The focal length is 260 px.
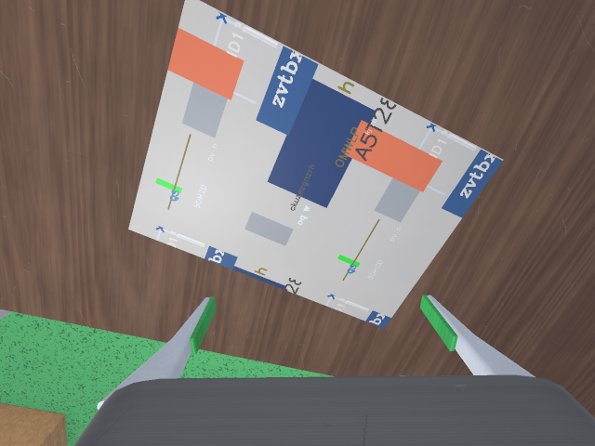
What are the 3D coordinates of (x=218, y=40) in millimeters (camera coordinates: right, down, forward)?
(-63, -145, 208)

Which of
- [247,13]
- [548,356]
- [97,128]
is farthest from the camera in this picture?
[548,356]

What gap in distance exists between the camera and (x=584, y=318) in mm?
297

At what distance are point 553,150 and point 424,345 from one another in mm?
238

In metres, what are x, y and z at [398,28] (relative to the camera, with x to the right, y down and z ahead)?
(0.079, -0.152, 0.204)

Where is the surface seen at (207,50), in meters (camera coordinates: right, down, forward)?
(-0.072, -0.138, 0.210)

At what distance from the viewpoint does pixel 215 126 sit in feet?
0.75

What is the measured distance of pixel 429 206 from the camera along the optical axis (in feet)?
0.83

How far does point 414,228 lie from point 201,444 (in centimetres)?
25.3

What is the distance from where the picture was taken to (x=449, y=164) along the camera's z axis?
0.785ft

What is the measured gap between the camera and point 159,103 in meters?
0.22

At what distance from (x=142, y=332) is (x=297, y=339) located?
18.3 cm

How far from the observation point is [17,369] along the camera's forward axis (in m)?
1.25

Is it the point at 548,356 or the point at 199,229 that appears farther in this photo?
the point at 548,356

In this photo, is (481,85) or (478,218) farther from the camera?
(478,218)

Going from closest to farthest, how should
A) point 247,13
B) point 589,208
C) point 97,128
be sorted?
point 247,13, point 97,128, point 589,208

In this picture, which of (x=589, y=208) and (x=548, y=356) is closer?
(x=589, y=208)

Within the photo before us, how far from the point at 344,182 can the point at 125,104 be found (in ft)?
0.66

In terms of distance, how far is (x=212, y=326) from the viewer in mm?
305

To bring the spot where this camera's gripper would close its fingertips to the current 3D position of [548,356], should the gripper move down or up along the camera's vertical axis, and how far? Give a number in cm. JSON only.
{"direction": "down", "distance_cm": 12.3}

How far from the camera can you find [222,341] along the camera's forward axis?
312 mm

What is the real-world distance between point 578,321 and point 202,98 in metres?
0.46

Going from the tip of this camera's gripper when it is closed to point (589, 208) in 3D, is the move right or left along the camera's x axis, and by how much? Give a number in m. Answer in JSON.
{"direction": "right", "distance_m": 0.272}

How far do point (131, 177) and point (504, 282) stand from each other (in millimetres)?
394

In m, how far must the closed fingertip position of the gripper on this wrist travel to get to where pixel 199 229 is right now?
0.18

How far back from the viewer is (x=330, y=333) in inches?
12.07

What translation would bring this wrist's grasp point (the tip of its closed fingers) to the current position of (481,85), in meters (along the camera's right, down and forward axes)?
(0.142, -0.153, 0.089)
